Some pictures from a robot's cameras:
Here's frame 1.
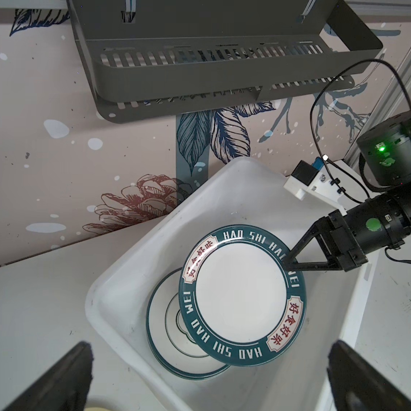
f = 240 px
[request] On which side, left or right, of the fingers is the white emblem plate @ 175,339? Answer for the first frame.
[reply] Left
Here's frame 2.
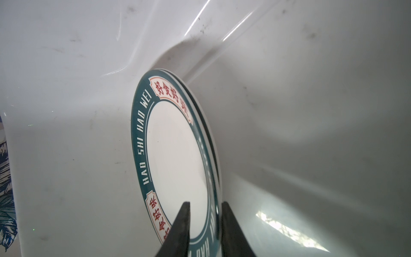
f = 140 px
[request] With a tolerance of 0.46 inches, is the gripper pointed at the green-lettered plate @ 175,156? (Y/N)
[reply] N
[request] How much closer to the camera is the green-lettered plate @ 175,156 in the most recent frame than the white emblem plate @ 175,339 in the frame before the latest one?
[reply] 10.6 inches
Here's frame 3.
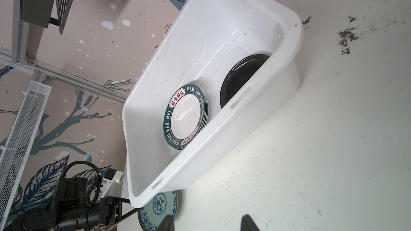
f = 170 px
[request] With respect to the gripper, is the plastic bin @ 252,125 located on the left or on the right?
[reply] Right
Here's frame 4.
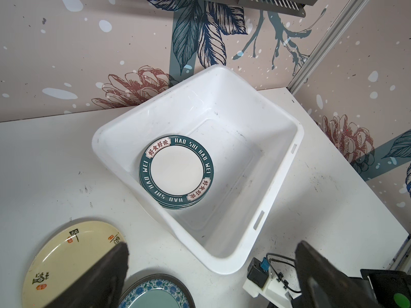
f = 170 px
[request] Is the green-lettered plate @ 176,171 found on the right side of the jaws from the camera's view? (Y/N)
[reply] N
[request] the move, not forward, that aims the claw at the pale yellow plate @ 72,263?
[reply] Left: 9.7 inches, down: 8.8 inches
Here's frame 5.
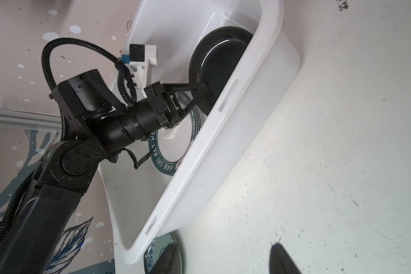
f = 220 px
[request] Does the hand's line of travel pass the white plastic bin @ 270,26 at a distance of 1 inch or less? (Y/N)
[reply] N
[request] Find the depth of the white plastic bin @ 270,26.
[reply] 8.2 inches
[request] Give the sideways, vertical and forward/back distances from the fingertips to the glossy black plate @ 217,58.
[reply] Left: 0.3 inches, up: 0.7 inches, forward: 14.2 inches
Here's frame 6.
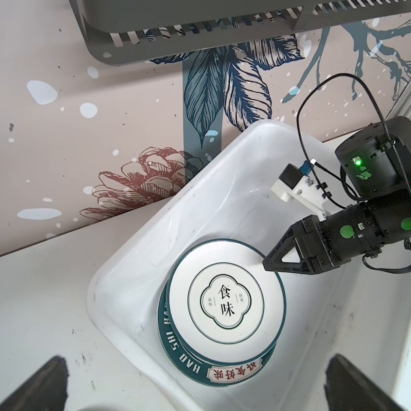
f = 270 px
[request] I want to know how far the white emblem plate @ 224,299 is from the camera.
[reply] 16.5 inches
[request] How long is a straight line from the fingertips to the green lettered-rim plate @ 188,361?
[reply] 11.8 inches
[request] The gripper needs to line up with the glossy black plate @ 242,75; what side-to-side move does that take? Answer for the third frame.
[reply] Right: 3.5 inches
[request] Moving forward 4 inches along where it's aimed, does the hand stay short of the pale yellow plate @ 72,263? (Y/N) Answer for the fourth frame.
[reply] Y
